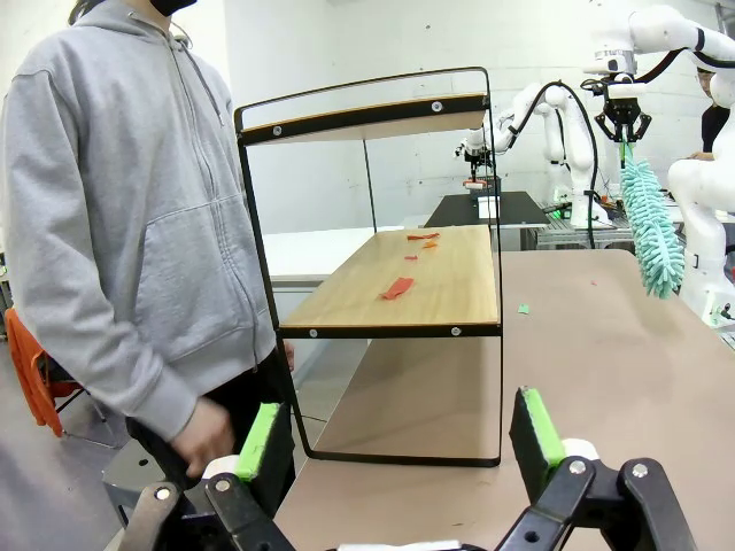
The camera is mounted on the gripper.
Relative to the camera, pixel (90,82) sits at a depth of 37cm.
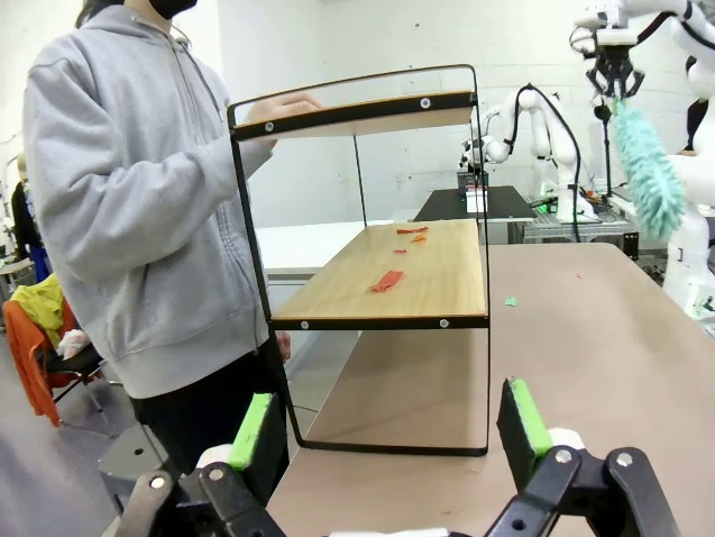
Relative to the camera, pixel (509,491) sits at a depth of 32cm.
